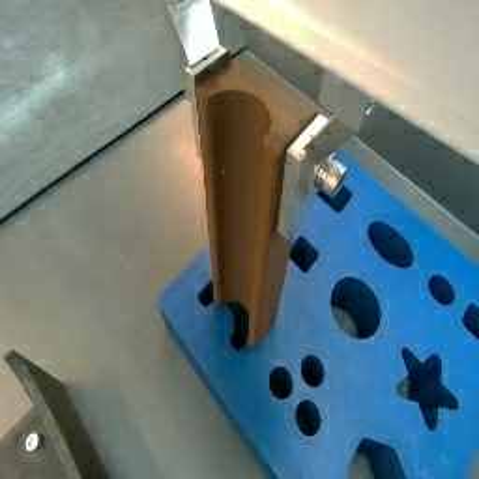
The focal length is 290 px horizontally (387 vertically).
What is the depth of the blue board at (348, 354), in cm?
24.0
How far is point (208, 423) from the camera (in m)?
0.249
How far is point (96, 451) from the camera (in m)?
0.236
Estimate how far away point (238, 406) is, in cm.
21.0
